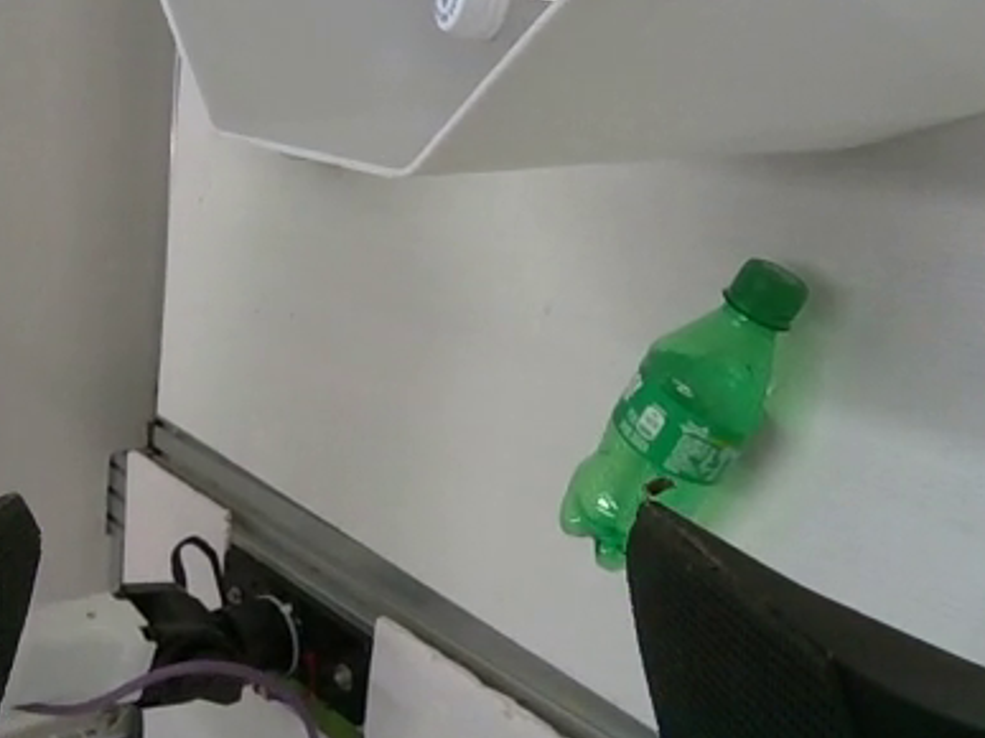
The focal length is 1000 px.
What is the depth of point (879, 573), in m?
0.430
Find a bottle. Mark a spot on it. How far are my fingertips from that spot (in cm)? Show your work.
Where the fingertips would meet: at (329, 510), depth ≈ 14.9 cm
Bottle: at (691, 408), depth ≈ 43.4 cm
Forward = object depth - fingertip depth = 43.4 - 14.9 = 28.5 cm
Right of the fingertips ≈ 14.5 cm
Down from the fingertips ≈ -1.3 cm
Total distance = √(forward² + right² + down²) = √(28.5² + 14.5² + (-1.3)²) = 32.0 cm
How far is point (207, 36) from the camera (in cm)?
29.6
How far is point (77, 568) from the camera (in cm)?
103.5
